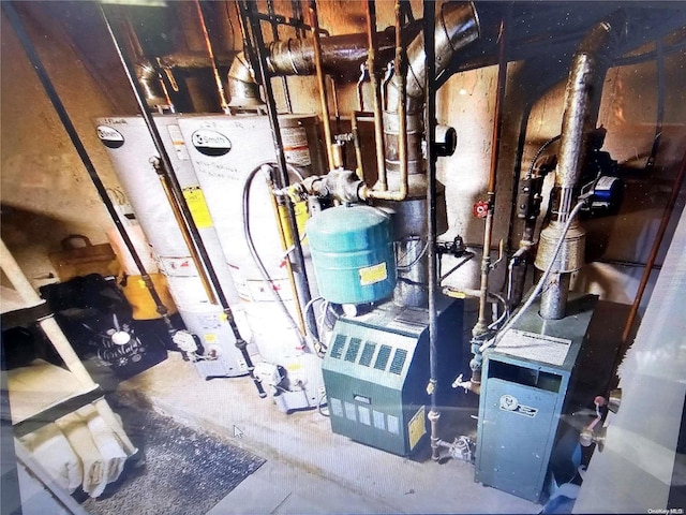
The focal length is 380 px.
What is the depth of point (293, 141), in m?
1.521
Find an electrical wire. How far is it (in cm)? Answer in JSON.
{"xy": [539, 281], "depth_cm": 133.3}
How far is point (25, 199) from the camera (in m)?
1.183
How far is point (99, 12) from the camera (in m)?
1.349
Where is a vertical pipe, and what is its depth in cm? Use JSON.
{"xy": [491, 184], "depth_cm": 140.8}
